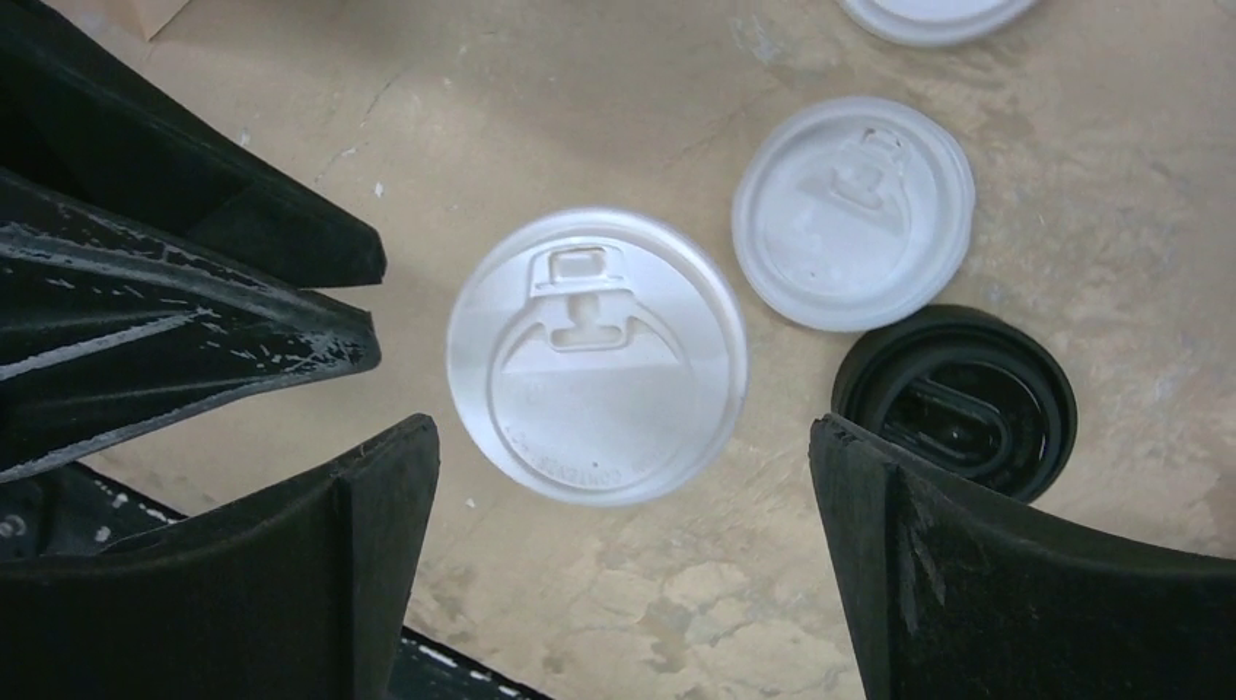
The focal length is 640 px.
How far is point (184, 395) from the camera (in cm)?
13.2
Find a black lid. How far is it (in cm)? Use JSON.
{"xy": [951, 385], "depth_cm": 24.2}
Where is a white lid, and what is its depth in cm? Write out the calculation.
Pixel: (598, 336)
Edge pixels: (446, 357), (746, 357)
Size in the image = 746 - 446 = 300 px
Actual size ≈ 8.4 cm
Distance from the camera = focal length * actual size / size in the image = 640 * 8.4 / 300 = 17.9 cm
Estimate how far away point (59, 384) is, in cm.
12.5
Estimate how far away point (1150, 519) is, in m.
0.283
